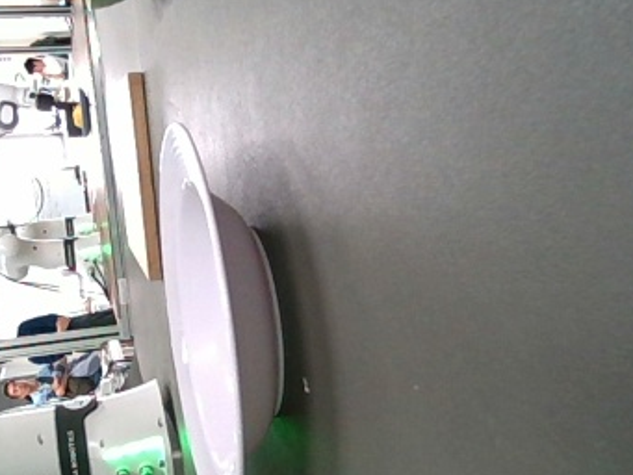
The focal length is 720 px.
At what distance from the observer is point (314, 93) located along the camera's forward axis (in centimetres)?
26.6

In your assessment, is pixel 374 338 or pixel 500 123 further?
pixel 374 338

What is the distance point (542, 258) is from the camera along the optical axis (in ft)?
0.480

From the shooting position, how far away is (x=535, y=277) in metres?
0.149

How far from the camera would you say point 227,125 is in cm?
40.9

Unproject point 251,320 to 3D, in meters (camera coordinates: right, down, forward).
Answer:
(-0.028, 0.035, 0.302)

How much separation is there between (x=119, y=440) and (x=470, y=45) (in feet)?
2.749

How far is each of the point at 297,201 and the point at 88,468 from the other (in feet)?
2.380

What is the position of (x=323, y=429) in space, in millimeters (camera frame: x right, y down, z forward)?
(3, 79, 290)

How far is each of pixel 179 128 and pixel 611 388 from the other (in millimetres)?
258

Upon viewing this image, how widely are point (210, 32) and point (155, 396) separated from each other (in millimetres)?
629

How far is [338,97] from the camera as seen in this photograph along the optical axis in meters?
0.244

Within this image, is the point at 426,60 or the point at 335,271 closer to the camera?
the point at 426,60

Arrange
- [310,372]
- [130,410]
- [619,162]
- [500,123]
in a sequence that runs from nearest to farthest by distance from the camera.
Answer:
1. [619,162]
2. [500,123]
3. [310,372]
4. [130,410]

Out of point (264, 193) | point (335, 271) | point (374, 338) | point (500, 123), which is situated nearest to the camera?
point (500, 123)

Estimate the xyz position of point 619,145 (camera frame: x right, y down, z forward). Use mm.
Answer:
(50, -15, 125)

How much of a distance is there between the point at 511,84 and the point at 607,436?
72 millimetres

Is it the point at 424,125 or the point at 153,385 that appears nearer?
the point at 424,125

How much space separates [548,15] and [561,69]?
0.011 meters

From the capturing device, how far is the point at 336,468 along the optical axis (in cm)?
27.9

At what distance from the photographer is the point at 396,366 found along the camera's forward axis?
0.218 m

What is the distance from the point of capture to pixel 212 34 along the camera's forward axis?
1.392 ft

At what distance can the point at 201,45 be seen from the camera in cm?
45.8
